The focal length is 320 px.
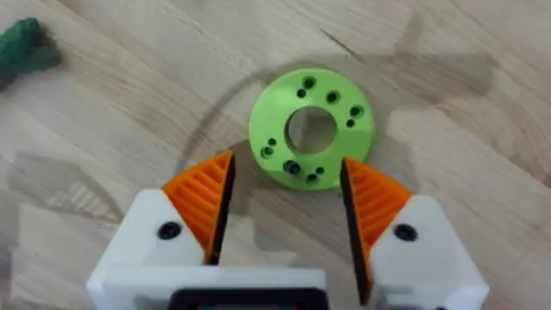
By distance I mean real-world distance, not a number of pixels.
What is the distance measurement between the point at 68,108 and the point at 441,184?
11.72 inches

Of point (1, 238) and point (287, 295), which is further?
point (1, 238)

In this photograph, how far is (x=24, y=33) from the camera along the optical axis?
0.22 m

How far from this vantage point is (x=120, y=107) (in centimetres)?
24.7

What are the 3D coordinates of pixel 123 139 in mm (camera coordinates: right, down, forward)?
(-125, -8, 252)

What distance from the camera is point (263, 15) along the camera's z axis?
0.23 metres

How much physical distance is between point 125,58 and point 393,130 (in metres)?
0.21

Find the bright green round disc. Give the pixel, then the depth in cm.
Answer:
(312, 127), 23.7 cm

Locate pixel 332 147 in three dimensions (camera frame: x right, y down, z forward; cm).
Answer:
(3.8, -0.2, 22.2)

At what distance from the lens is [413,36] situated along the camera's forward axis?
0.726ft

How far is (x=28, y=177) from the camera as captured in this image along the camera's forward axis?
0.27m

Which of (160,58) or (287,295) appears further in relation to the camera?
(160,58)

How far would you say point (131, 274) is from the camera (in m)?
0.11

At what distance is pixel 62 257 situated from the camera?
10.92 inches

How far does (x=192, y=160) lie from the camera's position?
0.25 meters

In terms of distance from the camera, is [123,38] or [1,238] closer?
[123,38]

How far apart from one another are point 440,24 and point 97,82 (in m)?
0.26

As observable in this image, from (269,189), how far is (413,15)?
0.539ft
